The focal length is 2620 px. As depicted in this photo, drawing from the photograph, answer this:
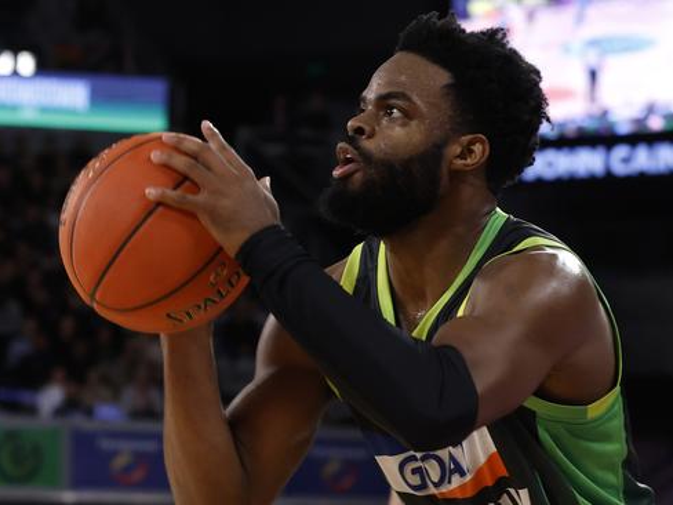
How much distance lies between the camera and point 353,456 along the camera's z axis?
56.6 feet

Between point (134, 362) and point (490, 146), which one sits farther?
point (134, 362)

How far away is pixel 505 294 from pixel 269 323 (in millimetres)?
1410

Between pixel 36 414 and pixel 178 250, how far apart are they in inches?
555

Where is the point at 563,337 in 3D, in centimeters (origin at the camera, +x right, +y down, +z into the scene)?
(41, 15, 475)

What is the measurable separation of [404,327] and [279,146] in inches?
700

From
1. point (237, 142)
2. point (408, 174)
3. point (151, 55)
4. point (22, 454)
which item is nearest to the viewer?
point (408, 174)

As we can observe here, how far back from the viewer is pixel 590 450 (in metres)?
5.21

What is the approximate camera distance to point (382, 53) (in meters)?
30.3

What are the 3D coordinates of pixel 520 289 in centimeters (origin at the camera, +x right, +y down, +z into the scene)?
(33, 7, 472)

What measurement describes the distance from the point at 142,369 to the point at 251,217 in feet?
49.6

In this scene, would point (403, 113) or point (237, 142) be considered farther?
point (237, 142)

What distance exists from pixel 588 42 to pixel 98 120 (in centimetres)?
911

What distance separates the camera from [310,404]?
6.00 metres

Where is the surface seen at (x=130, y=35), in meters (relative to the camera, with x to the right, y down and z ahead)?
(-2.40, -2.53, 30.55)

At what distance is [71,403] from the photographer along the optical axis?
1869 cm

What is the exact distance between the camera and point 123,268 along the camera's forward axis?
4.72 m

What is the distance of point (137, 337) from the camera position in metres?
21.1

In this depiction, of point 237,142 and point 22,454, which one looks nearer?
point 22,454

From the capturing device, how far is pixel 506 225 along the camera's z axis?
5405mm

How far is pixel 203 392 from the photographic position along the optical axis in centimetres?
551

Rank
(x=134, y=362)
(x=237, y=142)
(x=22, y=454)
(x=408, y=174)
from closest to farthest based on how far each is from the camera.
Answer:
(x=408, y=174) → (x=22, y=454) → (x=134, y=362) → (x=237, y=142)

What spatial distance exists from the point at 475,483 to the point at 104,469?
12.0 meters
